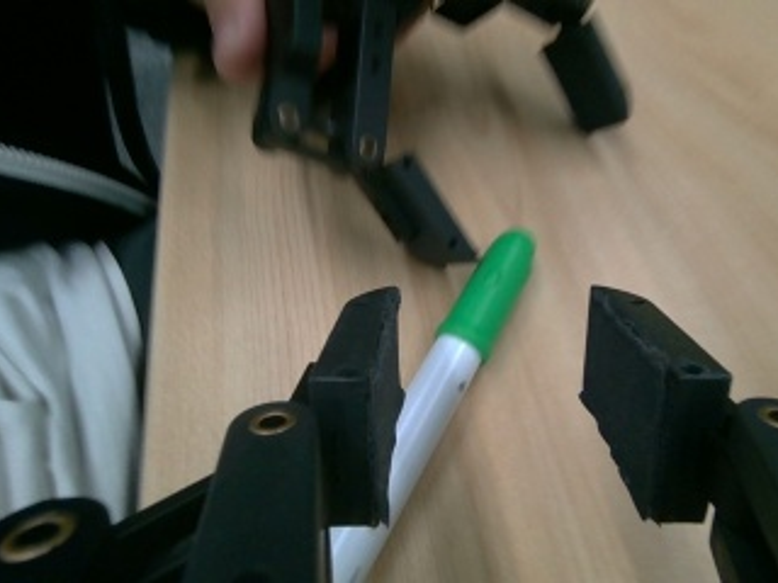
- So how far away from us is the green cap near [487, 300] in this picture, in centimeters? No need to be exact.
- The green cap near [487, 300] sits about 16 centimeters away.
